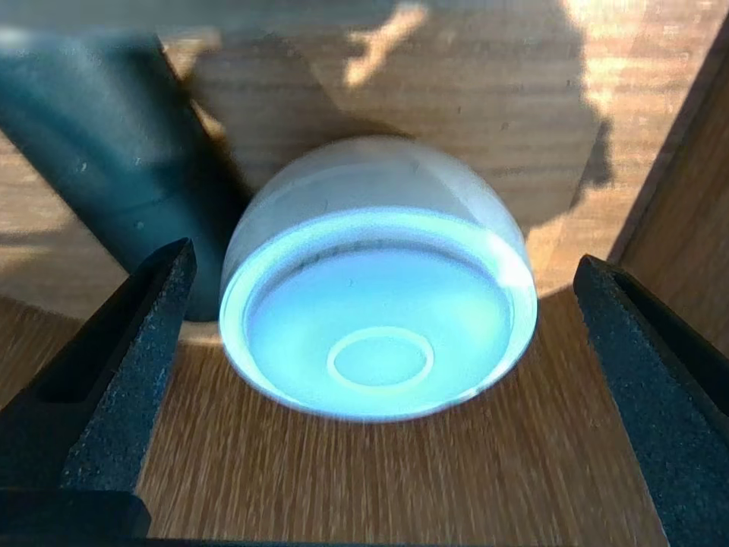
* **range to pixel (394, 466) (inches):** 6
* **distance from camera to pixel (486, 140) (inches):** 6
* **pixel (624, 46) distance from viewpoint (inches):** 5
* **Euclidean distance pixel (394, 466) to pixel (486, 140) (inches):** 4
